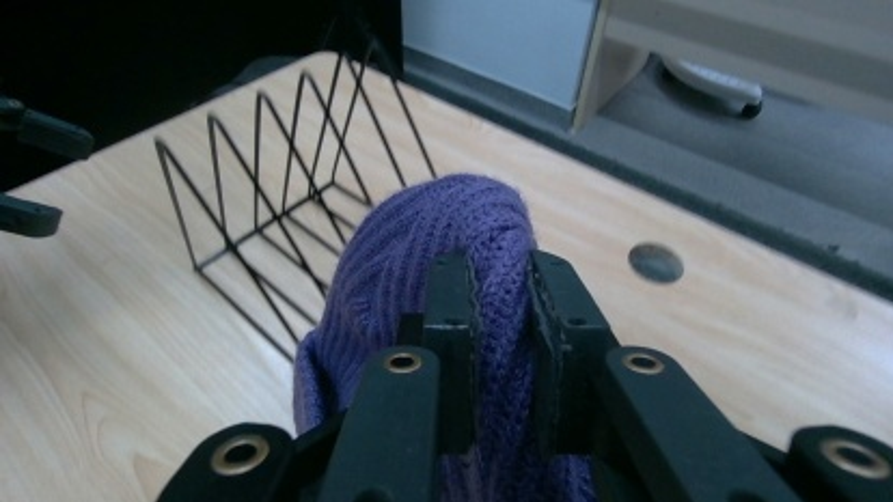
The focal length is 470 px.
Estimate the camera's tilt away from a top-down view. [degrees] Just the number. 42
